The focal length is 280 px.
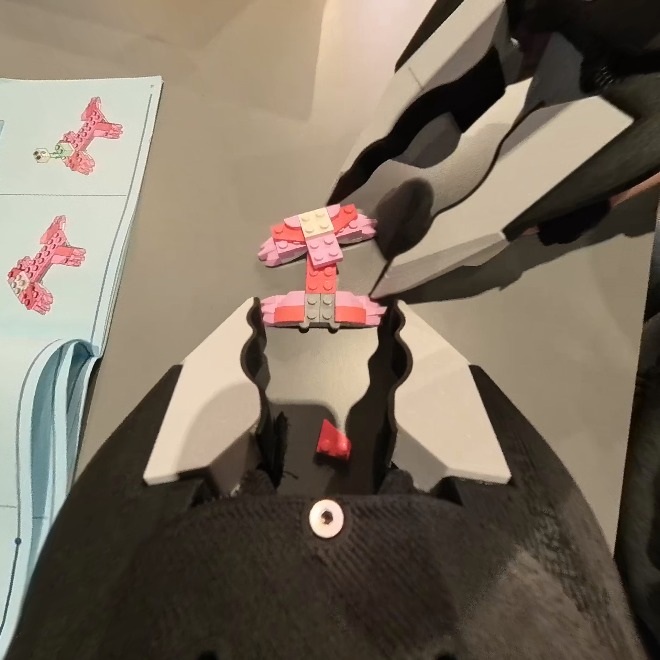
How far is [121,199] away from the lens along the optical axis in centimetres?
17.3

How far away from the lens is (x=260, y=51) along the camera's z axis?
0.661 ft

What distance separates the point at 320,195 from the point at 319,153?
31 mm

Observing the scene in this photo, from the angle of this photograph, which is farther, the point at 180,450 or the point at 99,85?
the point at 99,85

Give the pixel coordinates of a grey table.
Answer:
[221, 185]

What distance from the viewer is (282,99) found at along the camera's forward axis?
19.1cm

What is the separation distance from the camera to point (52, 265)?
16.2 cm

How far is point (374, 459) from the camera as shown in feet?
0.45

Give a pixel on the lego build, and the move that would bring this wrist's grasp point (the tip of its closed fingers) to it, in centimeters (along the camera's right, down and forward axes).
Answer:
[318, 264], offset (-0.6, -1.9, -0.9)

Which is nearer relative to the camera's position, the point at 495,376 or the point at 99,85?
the point at 495,376

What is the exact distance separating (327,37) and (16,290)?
0.870 feet

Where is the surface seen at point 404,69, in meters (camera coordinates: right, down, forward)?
(0.032, -0.112, 0.119)

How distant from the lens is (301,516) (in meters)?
0.05

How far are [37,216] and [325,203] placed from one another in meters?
0.18

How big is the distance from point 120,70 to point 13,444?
250mm

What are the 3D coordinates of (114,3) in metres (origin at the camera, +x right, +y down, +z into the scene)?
(-0.168, -0.255, 0.216)

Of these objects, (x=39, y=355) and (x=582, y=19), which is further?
(x=39, y=355)

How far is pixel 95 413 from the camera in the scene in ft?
0.47

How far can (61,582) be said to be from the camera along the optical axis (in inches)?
1.79
